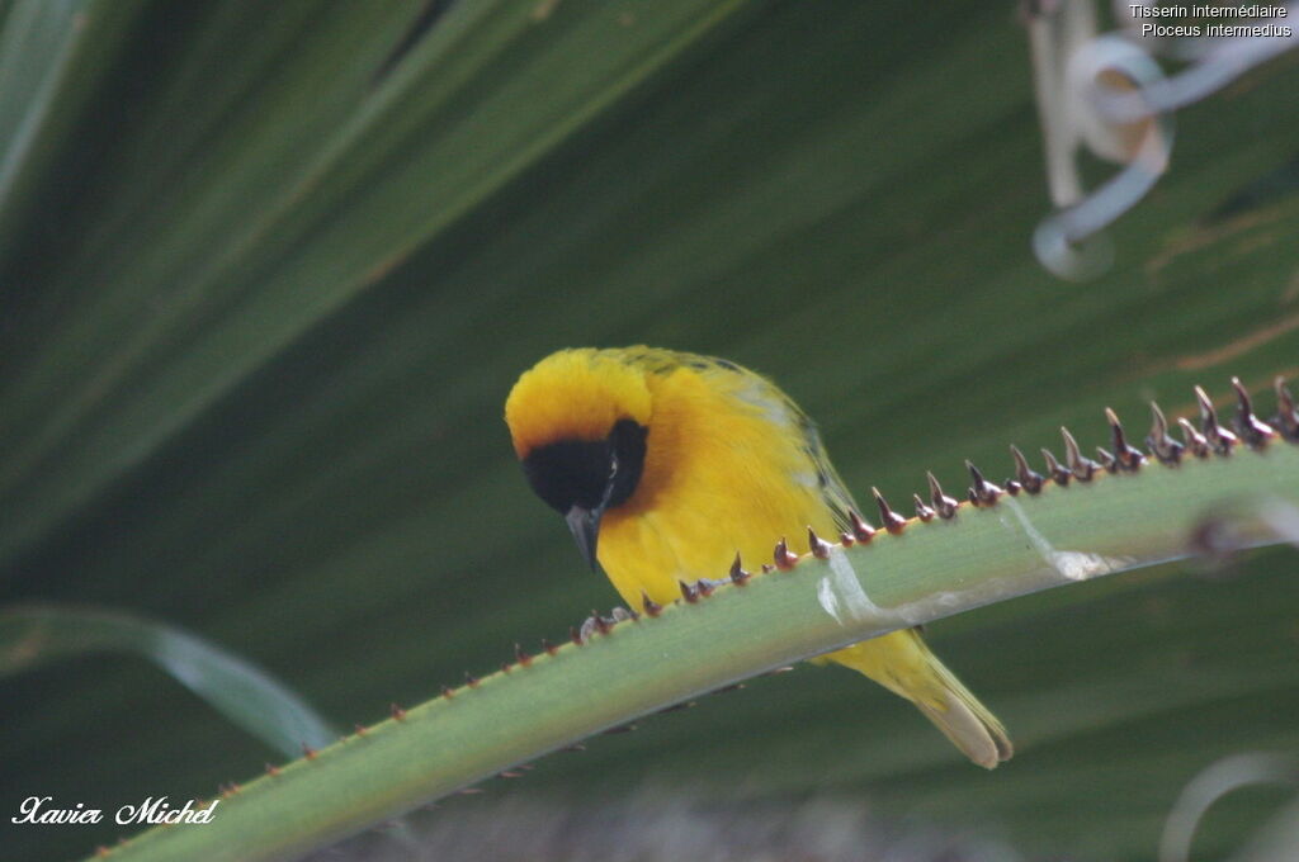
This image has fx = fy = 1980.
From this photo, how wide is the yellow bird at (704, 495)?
4.9 cm wide.
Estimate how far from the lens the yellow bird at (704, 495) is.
37.2 cm or so.
